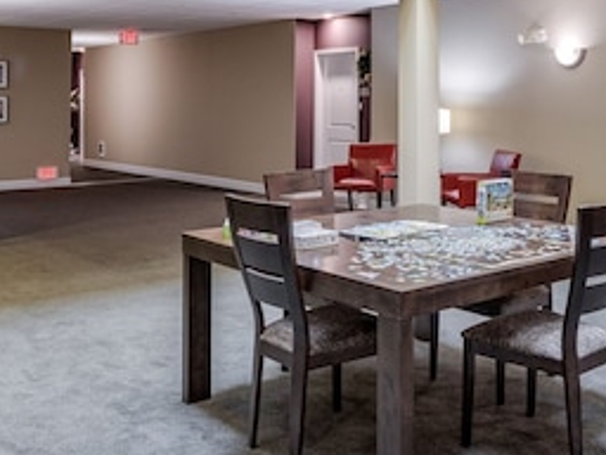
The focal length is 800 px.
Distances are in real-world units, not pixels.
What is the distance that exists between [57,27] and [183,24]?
2.08 meters

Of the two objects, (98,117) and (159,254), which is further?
(98,117)

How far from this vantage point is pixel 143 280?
20.6 ft

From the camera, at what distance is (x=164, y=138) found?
1405 centimetres

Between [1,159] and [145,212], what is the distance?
3.82m

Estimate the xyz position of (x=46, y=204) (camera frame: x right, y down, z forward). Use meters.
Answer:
(-3.23, -0.35, 10.83)

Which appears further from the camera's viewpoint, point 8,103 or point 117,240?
point 8,103

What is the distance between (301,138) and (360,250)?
776 cm

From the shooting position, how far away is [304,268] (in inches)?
117

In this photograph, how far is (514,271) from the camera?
286 cm

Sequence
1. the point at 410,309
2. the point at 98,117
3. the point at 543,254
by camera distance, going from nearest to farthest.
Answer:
1. the point at 410,309
2. the point at 543,254
3. the point at 98,117

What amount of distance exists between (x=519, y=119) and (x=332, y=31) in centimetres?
375

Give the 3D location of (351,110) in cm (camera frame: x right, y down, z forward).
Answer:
(66, -157, 1052)

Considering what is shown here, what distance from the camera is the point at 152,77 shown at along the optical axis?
14.3 metres

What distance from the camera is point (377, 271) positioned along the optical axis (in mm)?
2873

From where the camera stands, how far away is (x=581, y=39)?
22.8 feet

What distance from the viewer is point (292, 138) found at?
35.8 feet

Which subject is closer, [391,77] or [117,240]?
[117,240]

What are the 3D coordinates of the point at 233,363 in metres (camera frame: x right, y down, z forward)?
(-0.33, 0.66, 4.25)

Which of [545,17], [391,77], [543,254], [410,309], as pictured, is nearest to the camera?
[410,309]

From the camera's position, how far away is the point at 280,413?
143 inches

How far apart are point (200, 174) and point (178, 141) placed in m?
0.91

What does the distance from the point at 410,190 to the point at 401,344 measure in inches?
152
